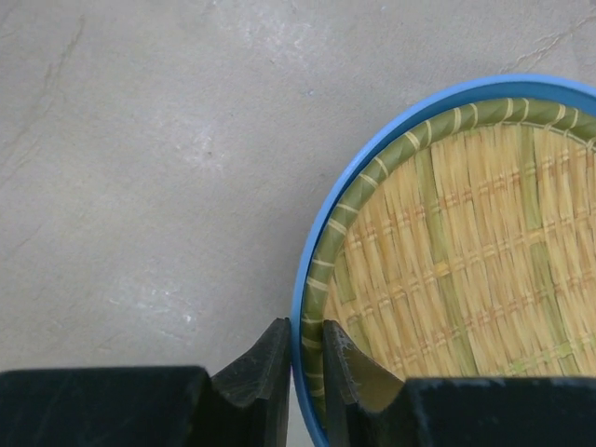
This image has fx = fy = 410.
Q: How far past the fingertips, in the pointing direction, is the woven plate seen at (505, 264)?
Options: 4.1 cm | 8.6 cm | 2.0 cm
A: 4.1 cm
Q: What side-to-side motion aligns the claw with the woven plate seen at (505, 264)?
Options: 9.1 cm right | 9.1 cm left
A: 9.1 cm right
